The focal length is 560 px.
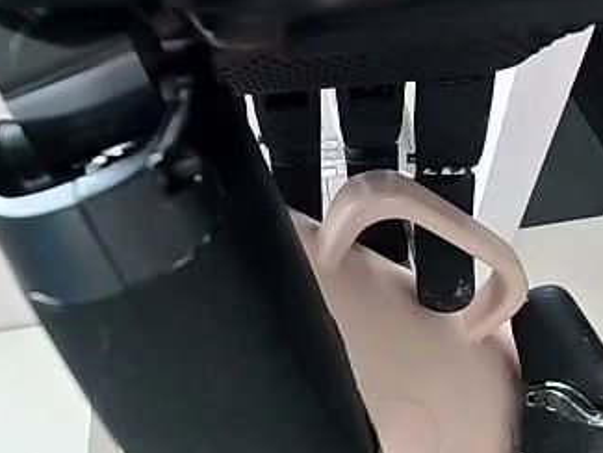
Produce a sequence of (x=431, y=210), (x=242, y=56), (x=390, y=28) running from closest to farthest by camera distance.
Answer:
1. (x=390, y=28)
2. (x=242, y=56)
3. (x=431, y=210)

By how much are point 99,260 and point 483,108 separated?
0.105 meters

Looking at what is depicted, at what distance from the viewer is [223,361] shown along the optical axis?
0.069m

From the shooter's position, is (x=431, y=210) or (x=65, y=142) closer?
(x=65, y=142)

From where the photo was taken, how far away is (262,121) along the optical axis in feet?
0.476

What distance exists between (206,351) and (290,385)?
0.043 feet

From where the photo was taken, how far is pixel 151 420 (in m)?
0.071

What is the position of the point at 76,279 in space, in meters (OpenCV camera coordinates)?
(-0.025, 0.006, 0.062)

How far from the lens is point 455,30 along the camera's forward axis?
0.062 meters

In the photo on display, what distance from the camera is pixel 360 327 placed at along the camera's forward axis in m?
0.152

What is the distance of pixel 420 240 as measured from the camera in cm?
14.1

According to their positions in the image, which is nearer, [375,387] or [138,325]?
[138,325]

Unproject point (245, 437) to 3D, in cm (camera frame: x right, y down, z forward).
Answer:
(-0.7, 2.8, 7.4)

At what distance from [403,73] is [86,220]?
70mm

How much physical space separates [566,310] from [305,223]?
80 millimetres

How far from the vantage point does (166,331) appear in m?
0.066

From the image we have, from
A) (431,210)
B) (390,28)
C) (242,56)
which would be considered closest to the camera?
(390,28)

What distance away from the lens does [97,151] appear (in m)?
0.063

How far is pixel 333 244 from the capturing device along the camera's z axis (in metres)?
0.140

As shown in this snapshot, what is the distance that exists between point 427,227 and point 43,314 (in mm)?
93

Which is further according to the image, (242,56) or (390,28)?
(242,56)

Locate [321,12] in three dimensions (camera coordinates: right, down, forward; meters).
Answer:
(0.002, -0.022, 0.057)

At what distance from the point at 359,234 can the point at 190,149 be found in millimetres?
96
